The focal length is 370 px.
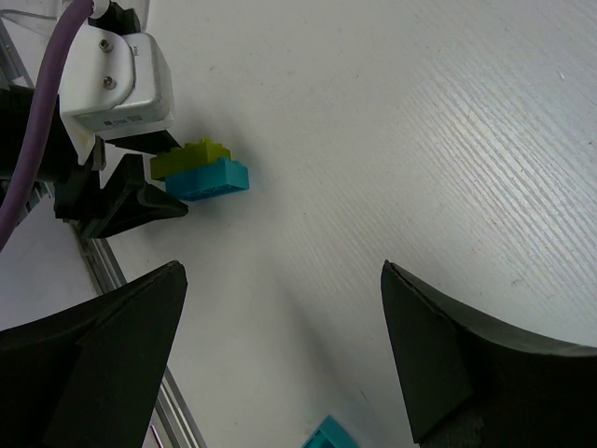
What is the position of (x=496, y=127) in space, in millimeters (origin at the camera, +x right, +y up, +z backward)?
(127, 65, -232)

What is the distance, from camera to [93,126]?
0.597 ft

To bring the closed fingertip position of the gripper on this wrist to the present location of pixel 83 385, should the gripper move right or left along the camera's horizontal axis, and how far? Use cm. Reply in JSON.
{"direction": "left", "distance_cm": 4.1}

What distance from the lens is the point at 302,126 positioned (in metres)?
0.291

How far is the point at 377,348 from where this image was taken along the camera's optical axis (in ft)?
0.852

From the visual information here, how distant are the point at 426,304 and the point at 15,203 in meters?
0.174

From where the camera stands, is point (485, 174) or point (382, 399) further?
point (382, 399)

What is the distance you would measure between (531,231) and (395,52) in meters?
0.153

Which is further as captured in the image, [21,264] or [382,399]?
[21,264]

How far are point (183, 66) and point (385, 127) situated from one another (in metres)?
0.209

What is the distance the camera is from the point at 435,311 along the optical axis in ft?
0.310

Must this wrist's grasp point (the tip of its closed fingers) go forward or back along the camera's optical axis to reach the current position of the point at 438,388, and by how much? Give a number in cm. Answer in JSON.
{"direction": "back", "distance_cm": 5.9}

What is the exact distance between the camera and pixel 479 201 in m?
0.235

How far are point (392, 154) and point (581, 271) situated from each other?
5.31 inches

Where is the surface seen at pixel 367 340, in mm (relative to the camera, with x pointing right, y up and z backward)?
(50, -80, -263)

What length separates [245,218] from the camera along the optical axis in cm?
31.1

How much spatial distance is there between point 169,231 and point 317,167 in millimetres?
159

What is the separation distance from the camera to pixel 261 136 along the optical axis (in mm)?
307

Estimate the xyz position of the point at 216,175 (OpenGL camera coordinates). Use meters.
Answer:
(-0.064, 0.043, -0.286)

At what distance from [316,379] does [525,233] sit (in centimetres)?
17.7

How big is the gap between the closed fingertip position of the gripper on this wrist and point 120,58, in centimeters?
12.3

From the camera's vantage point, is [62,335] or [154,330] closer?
[62,335]

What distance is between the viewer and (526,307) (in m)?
0.222

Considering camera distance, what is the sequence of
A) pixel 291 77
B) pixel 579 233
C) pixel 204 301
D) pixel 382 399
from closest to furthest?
pixel 579 233 → pixel 382 399 → pixel 291 77 → pixel 204 301

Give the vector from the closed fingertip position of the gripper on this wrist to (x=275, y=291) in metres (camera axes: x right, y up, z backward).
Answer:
(-0.012, -0.034, -0.147)

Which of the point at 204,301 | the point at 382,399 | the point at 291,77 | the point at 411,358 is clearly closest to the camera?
the point at 411,358

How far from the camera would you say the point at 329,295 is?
0.276 meters
